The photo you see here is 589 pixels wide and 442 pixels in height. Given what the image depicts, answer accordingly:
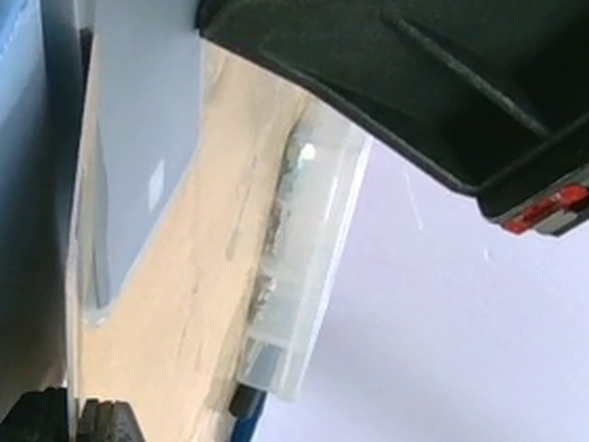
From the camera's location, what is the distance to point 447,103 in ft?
0.71

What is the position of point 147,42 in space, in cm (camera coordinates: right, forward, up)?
(-2.7, 16.5, 3.3)

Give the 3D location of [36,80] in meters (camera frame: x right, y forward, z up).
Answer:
(-0.037, 0.125, 0.020)

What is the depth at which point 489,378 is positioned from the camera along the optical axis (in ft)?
2.91

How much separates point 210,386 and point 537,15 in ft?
1.23

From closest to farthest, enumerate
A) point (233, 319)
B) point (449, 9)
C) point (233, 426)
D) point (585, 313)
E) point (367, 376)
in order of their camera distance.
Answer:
point (449, 9)
point (233, 319)
point (233, 426)
point (585, 313)
point (367, 376)

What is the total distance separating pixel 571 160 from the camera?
0.697ft

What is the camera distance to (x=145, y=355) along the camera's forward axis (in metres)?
0.31

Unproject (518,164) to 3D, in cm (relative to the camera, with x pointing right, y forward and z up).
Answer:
(5.0, 22.1, 1.3)

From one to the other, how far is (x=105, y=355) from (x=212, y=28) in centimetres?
11.1

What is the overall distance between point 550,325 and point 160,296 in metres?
0.61

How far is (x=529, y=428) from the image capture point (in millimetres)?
895

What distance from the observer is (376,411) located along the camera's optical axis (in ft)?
3.04

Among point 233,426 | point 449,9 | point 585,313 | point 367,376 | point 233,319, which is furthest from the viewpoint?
point 367,376

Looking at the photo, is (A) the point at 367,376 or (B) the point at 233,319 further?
(A) the point at 367,376

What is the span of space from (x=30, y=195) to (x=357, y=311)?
777 mm

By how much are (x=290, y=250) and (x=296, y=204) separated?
0.109 ft

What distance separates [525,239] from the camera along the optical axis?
83.8 centimetres

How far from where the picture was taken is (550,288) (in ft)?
2.78

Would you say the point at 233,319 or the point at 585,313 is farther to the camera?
the point at 585,313

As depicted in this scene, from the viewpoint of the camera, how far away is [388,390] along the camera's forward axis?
36.04 inches

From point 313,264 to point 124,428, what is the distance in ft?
1.57
